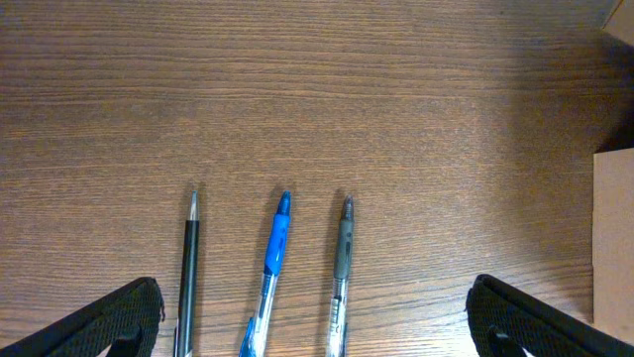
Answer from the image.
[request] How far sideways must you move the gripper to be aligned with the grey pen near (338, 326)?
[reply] right by 0.6 in
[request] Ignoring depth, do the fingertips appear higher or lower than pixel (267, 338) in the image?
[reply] higher
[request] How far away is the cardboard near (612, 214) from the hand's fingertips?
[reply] around 10.2 in
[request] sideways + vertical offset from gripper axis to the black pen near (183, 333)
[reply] left by 3.5 in, then down by 4.5 in
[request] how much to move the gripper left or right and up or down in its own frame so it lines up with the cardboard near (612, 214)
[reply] right by 8.6 in, then down by 2.1 in
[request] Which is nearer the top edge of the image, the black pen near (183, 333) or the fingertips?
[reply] the fingertips
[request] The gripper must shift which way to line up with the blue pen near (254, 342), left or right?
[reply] left
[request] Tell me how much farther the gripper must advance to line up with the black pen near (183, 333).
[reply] around 2.9 in
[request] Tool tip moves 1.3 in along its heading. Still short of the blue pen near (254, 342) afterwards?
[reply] yes
